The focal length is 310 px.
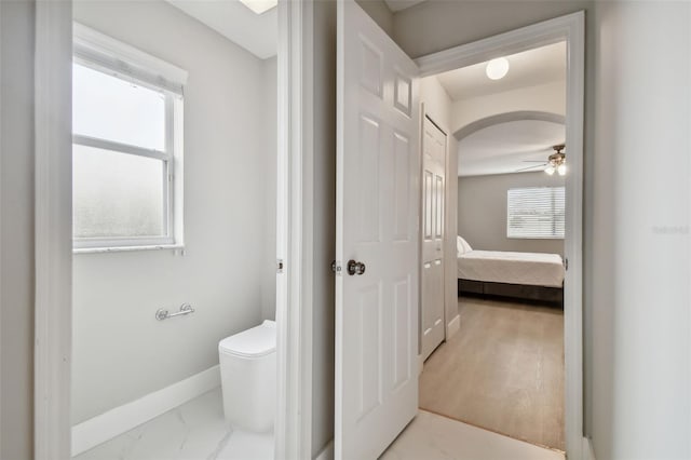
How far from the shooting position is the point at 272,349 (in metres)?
1.77

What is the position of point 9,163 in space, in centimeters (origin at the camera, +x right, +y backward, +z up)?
(-66, -61, 13)

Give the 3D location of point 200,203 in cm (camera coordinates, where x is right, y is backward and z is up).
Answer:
(-99, -212, 18)

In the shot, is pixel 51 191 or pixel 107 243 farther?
pixel 107 243

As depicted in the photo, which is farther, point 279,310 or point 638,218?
point 279,310

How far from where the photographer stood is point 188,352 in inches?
80.4

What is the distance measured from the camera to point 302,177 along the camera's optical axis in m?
1.29

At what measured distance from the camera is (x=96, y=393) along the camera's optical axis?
1.61 meters

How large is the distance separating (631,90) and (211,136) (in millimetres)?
2199

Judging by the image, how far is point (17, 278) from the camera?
620 millimetres

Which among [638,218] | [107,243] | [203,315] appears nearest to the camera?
[638,218]

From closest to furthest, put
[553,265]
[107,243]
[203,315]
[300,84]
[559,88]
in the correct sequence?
[300,84]
[107,243]
[203,315]
[559,88]
[553,265]

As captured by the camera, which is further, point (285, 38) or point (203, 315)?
point (203, 315)

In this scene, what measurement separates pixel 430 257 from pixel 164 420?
2187 mm

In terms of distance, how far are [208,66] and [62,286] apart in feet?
6.53

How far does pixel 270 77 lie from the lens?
8.36ft

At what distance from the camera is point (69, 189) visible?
0.70m

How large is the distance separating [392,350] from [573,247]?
102 cm

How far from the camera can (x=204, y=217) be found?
2146 mm

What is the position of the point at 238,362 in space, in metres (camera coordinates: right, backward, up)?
(-0.60, -1.73, -0.74)

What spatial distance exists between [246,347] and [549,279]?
181 inches

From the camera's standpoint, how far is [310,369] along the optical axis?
4.36 feet

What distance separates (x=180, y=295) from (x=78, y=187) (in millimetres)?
823
